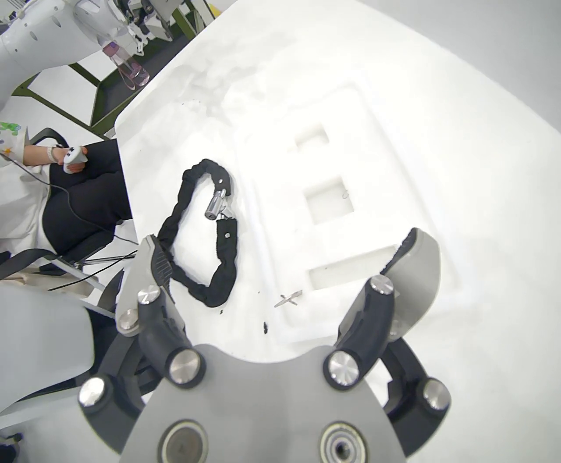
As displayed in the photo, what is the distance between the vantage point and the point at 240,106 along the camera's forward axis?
390 mm

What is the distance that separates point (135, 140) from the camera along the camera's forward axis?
0.512m

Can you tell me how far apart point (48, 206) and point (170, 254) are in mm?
625

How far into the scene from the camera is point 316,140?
287mm

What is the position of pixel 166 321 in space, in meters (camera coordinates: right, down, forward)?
(-0.039, 0.036, 0.075)

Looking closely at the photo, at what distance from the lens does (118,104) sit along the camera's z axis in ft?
3.155

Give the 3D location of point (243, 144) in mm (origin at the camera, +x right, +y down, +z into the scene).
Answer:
(-51, -138, 366)

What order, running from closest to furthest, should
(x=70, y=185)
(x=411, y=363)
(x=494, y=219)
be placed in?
1. (x=411, y=363)
2. (x=494, y=219)
3. (x=70, y=185)

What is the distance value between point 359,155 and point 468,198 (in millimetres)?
130

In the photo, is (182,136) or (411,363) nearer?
(411,363)

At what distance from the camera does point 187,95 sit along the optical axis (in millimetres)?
465

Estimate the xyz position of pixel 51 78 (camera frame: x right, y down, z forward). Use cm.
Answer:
(-274.4, -181.1, 233.1)

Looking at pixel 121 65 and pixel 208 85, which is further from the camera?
pixel 121 65

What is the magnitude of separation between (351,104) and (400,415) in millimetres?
332

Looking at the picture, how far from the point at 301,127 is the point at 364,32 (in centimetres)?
20.3

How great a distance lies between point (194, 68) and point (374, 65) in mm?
402

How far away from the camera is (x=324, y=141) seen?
0.922 ft

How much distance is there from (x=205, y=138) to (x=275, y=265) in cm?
28.8

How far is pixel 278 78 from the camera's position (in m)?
0.370

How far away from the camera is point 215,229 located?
1.145 feet

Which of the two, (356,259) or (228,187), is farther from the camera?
(228,187)

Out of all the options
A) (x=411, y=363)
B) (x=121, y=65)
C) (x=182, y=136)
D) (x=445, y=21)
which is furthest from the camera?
(x=121, y=65)

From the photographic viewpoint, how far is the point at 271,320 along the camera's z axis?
278 mm
